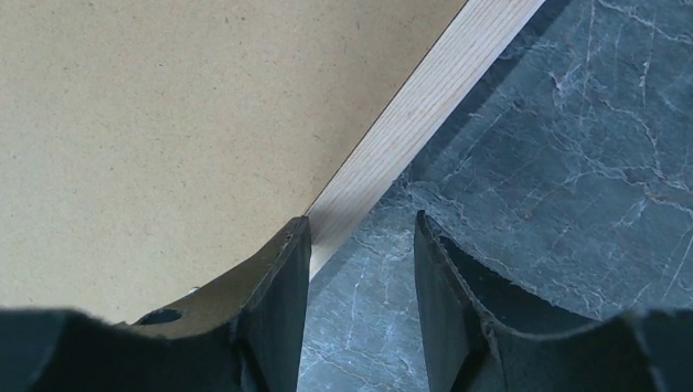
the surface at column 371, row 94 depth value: 14.4 cm.
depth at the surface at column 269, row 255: 10.9 cm.
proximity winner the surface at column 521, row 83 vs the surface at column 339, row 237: The surface at column 521, row 83.
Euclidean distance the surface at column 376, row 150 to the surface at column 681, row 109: 8.8 cm.
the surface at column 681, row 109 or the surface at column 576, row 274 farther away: The surface at column 576, row 274.
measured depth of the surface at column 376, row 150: 14.5 cm.
